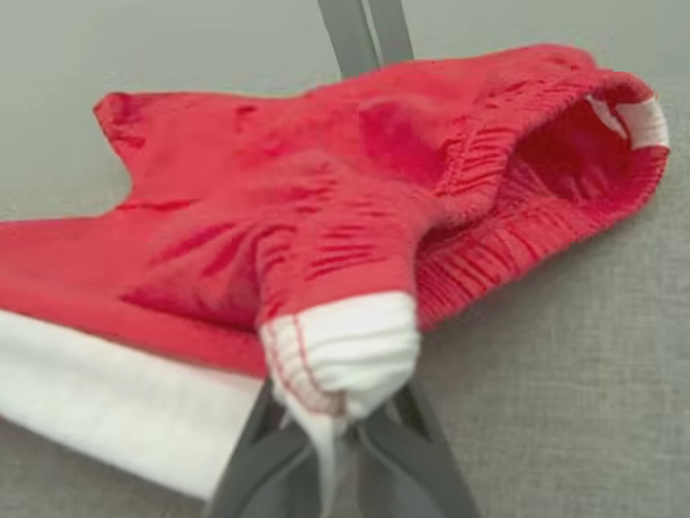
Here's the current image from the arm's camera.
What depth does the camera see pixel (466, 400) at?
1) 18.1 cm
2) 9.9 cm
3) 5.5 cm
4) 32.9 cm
1
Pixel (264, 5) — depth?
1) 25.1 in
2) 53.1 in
1
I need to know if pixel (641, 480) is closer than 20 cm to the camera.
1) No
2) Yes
2
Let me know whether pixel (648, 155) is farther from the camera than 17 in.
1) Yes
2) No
2
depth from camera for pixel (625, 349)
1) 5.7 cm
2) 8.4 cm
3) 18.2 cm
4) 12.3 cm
3
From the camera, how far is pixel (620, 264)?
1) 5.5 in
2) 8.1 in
2
